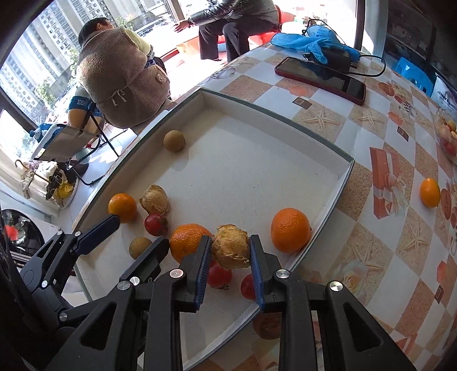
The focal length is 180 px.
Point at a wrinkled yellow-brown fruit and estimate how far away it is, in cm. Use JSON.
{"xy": [230, 244], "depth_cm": 10.5}
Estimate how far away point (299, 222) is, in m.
0.120
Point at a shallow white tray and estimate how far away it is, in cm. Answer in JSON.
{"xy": [246, 163], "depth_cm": 18.5}
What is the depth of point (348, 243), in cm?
13.5
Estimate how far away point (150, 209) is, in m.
0.160
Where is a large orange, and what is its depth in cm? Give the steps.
Location: (291, 229)
Edge pixels: (270, 233), (310, 226)
Apparent size = √((310 − 270)² + (233 − 226)²) = 41 px
True size ≈ 3.0 cm
Distance from the camera = focal length × true size ÷ apparent size = 180 × 3.0 ÷ 41 = 13.2 cm
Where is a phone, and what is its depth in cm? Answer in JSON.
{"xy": [337, 83], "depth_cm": 20.6}
